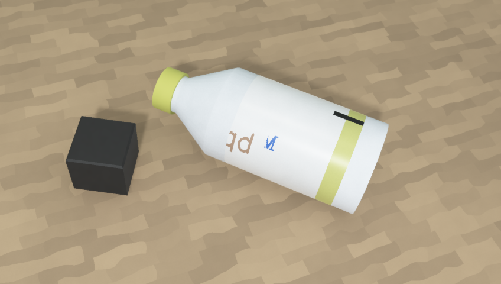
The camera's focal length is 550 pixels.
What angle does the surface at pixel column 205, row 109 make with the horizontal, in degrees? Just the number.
52
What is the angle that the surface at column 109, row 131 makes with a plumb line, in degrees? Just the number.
90
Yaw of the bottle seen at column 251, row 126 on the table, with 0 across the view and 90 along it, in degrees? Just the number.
22
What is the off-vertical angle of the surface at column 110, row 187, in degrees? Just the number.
0
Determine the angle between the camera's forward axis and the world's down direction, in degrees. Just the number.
36
